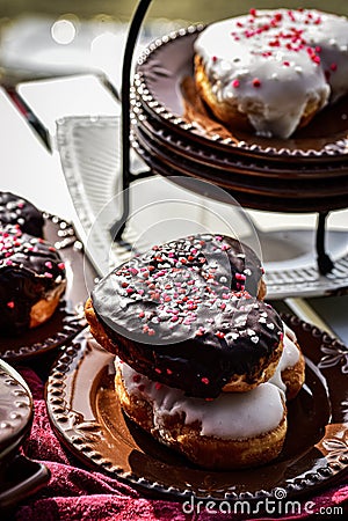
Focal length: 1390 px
camera to point column 303, row 134 distance pls
In centimeters, please. Tell me briefly.
87.1 centimetres or so.
Do you think point column 151, row 120 or the glazed donut top at column 187, row 316 is closer to the camera? Tell me briefly.
Going with the glazed donut top at column 187, row 316.
camera distance: point column 128, row 335 less than point column 145, row 152?
yes
The glazed donut top at column 187, row 316 to point column 303, row 134, how far (centimeters)? Tell me briefly.
That's roughly 23.8 centimetres.
Distance between point column 145, row 152 and point column 151, row 120 please
In centimeters, please. Tell me briefly.
The distance is about 2.1 centimetres.
